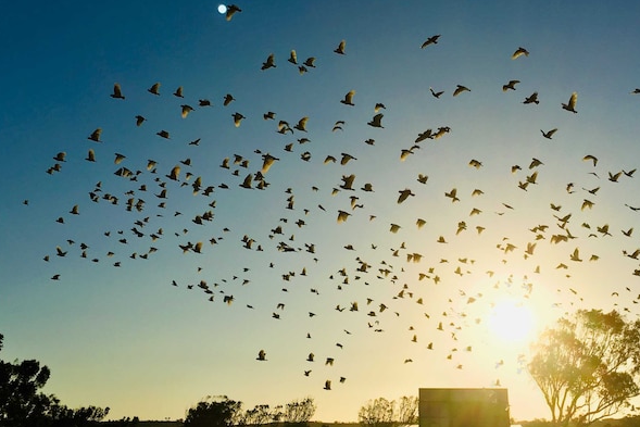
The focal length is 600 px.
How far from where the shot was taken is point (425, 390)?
5835 centimetres

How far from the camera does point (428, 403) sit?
190 feet

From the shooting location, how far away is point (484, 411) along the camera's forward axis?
57258 millimetres

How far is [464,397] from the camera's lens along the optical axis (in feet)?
189

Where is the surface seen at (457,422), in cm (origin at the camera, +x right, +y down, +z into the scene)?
(1325, 1985, 5728)

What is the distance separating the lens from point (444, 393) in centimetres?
5809

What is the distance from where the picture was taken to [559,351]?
5711 cm

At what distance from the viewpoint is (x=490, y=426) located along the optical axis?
2245 inches

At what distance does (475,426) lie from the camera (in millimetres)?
56957

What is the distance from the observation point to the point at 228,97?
25.2m
